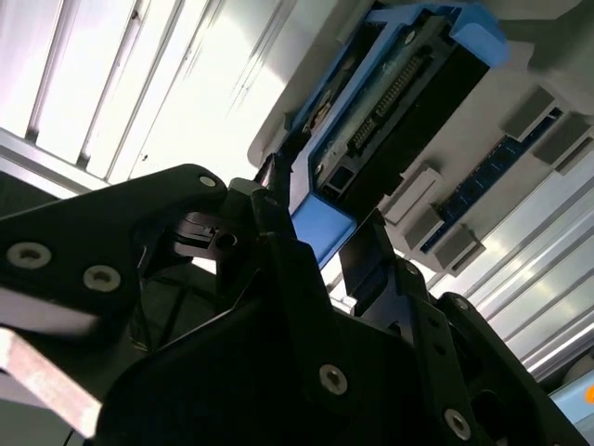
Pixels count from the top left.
### Of the two, the point at (x=448, y=336) and the point at (x=66, y=38), which is closest to the camera? Tell me briefly.
That's the point at (x=448, y=336).

### Which sits further from the lens, the point at (x=461, y=125) or the point at (x=439, y=252)? Tell me briefly.
The point at (x=439, y=252) is more distant.

### What's the camera depth reading for the point at (x=443, y=209), in m? Tell me briefly.
Roughly 0.296 m.

### Find the real distance, not the image one, between the point at (x=66, y=38) and the point at (x=443, y=209). [m] Tell me briefly.
About 0.303 m, straight-line.

### How far from the camera would you say the point at (x=89, y=103) is, in m? Tell me briefly.
It's 0.271 m away.

### I'd like to know the distance between the point at (x=31, y=125) and the point at (x=439, y=252). [m] Tell me briefly.
Somewhere around 0.345 m.

